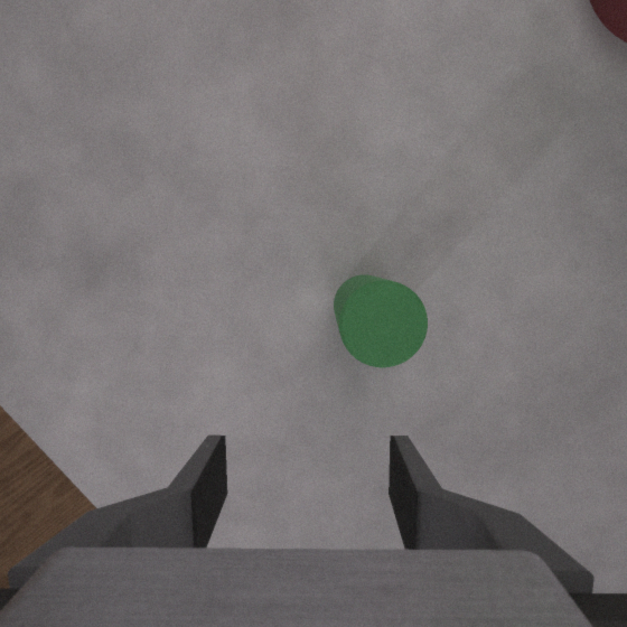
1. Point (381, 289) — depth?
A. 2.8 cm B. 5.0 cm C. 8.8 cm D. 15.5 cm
D
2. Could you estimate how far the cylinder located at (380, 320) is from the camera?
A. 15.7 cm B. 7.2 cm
A
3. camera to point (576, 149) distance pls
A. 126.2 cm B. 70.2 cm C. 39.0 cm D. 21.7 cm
D
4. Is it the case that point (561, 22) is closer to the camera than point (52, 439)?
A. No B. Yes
B
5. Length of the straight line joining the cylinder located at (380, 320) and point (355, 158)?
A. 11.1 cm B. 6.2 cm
A
